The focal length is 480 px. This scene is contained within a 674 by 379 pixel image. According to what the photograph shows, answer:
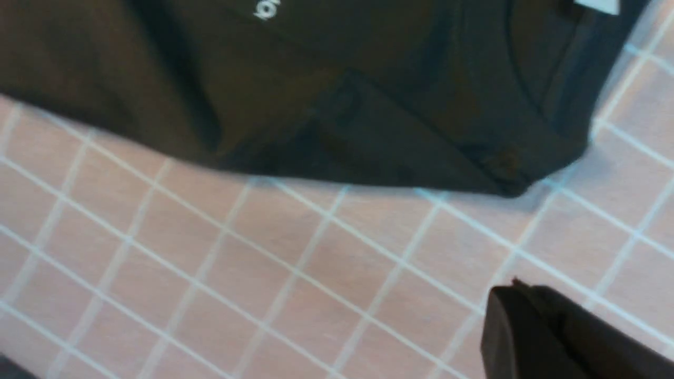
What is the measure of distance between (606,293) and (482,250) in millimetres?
69

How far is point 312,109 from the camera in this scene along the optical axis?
0.254m

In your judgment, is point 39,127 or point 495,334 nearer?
point 495,334

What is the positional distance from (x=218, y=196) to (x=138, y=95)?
0.072 meters

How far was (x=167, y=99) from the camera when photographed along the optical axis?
27.0 centimetres

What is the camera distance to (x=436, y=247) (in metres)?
0.268

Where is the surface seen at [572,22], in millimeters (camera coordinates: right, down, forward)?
(115, -90, 244)

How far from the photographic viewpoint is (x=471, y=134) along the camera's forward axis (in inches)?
10.00

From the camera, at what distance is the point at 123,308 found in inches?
11.77

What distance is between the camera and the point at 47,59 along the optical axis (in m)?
0.280

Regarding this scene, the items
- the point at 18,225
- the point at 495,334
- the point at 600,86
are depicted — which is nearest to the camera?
the point at 495,334

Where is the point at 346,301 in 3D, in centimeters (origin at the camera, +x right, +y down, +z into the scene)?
(0.0, 6.0, 27.8)

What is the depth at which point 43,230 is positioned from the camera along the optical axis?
0.988ft

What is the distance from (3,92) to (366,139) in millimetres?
223

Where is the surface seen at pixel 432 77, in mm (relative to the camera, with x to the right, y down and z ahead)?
(46, -65, 257)

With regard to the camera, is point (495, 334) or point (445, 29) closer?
point (495, 334)

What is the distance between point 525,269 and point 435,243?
5.0 centimetres

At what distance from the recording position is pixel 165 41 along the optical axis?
27.1 centimetres

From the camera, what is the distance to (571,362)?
8.6cm

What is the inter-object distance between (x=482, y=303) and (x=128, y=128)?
0.227 m

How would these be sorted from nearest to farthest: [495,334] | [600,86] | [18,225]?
[495,334], [600,86], [18,225]

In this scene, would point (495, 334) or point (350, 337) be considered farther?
point (350, 337)
